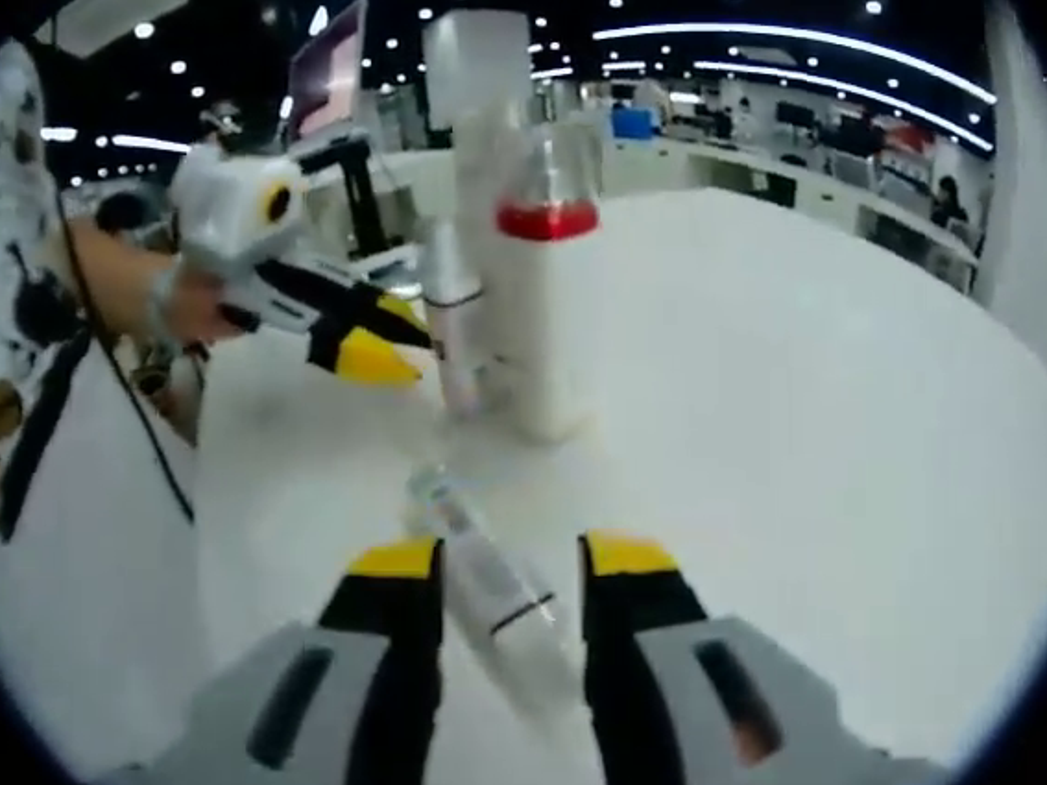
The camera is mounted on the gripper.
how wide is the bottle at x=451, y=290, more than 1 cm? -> Yes.
